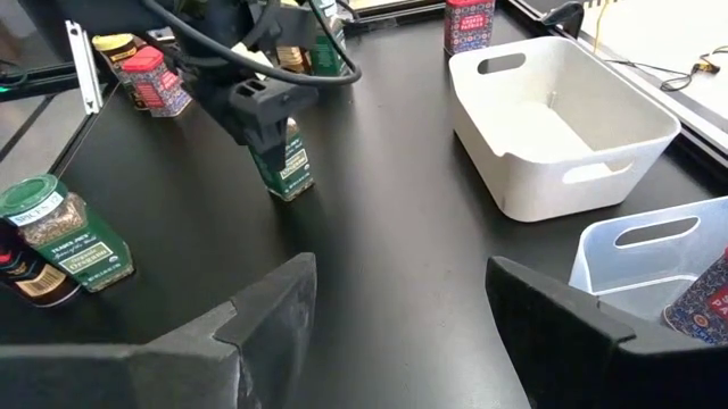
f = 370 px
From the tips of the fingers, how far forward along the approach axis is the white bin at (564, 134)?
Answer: approximately 0.327 m
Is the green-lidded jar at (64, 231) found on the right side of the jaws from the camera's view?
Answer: nope
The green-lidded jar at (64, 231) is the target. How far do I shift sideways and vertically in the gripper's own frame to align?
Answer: left 0.259 m, down 0.066 m
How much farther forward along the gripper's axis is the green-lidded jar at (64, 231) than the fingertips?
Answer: approximately 0.174 m
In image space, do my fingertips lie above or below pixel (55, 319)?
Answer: above
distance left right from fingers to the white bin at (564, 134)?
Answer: right 0.210 m
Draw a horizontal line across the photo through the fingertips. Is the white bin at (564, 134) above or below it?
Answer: above
